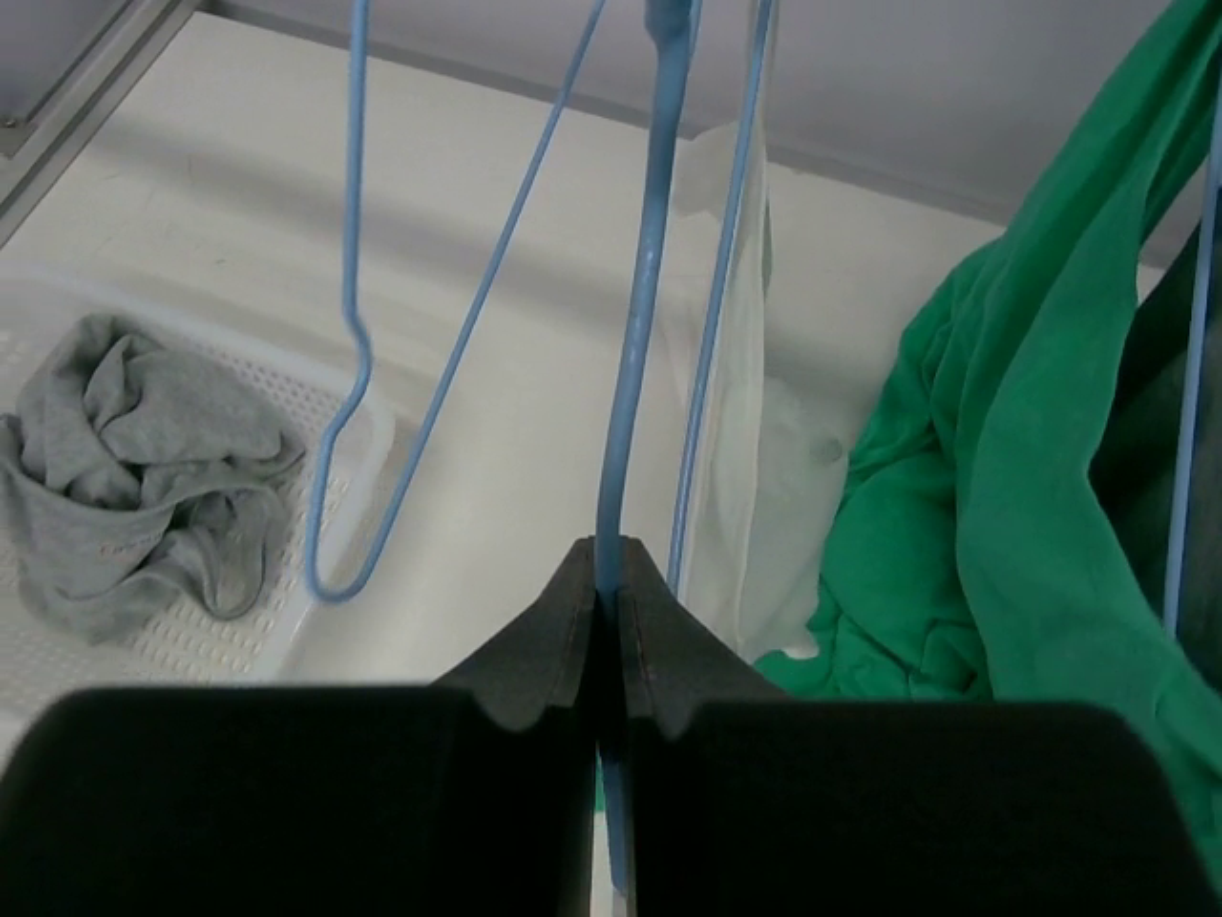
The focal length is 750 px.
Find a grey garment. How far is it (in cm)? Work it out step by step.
Position in the image: (146, 463)
Edges: (66, 628), (203, 360)
Size in pixels = sqrt((203 - 66)**2 + (628 - 360)**2) = 301 px
Physical size ~ 19.9 cm
Distance from the camera = focal length * physical size / size in pixels = 750 * 19.9 / 301 = 49.6 cm
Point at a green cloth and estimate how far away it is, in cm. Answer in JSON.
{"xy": [978, 583], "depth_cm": 29.0}
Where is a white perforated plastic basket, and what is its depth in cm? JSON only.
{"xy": [184, 644], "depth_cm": 51.8}
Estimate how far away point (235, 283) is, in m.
0.635
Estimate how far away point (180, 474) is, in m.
0.490
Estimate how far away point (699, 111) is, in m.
0.662
